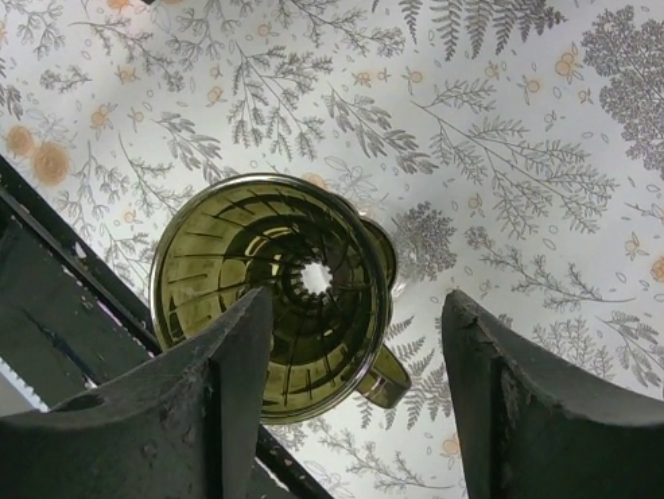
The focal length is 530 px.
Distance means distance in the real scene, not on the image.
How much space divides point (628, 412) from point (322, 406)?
165mm

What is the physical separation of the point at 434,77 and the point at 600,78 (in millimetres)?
120

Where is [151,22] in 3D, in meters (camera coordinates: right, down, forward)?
(-0.157, -0.198, 0.464)

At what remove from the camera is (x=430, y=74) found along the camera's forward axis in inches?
15.81

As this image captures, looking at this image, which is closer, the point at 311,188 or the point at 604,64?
the point at 311,188

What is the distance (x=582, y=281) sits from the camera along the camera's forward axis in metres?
0.381

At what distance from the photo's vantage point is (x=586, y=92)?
37.1cm

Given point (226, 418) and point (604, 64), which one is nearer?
point (226, 418)

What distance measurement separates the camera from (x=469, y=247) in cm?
40.2

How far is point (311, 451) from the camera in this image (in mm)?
448

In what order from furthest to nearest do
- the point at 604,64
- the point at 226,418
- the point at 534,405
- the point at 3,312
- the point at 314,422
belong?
the point at 3,312 → the point at 314,422 → the point at 604,64 → the point at 226,418 → the point at 534,405

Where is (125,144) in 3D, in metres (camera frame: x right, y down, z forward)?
(-0.183, -0.093, 0.479)

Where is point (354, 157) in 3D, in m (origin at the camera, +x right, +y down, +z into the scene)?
(0.019, -0.074, 0.422)

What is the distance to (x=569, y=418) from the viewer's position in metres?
0.061

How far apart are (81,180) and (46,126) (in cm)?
6.3

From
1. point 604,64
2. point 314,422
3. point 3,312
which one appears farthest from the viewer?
point 3,312

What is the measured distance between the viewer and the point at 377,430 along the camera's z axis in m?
0.431

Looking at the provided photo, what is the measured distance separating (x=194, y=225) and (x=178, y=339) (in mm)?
51

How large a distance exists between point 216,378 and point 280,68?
382 mm

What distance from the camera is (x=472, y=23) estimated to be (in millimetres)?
391

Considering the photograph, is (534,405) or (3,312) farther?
(3,312)

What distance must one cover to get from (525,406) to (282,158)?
1.256 ft

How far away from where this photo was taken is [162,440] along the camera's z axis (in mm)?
70
